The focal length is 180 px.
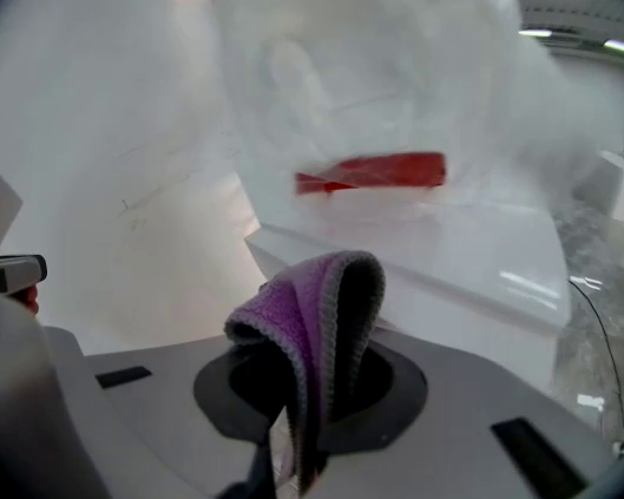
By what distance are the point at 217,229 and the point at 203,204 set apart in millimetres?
71

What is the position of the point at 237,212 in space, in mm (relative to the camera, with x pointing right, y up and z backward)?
(-196, 93, -443)

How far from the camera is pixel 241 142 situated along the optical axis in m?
0.39

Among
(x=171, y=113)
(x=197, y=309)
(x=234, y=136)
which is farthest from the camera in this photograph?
(x=197, y=309)

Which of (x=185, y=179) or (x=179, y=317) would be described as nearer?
(x=185, y=179)

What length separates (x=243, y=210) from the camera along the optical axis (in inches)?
17.77

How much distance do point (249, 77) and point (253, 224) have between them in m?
0.41

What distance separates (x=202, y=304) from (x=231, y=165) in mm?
377

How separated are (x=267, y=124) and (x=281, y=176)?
154 mm

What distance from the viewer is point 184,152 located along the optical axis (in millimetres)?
317

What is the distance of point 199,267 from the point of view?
0.42 metres

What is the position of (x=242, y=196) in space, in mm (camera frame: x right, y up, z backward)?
(-184, 137, -438)

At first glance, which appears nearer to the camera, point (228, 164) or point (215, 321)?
point (228, 164)

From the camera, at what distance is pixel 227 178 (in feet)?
1.31

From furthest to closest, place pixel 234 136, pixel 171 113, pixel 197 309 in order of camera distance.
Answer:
pixel 197 309 → pixel 234 136 → pixel 171 113

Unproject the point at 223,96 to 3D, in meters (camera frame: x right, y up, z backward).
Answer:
(-0.223, 0.367, -0.318)

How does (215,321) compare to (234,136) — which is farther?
(215,321)

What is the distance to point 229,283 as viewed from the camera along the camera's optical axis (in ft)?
1.58

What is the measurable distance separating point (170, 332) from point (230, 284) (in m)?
0.22

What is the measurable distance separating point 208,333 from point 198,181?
1.384 ft

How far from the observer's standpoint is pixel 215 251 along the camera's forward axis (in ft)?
1.42

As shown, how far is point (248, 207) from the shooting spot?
457 mm

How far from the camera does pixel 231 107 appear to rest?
342 mm
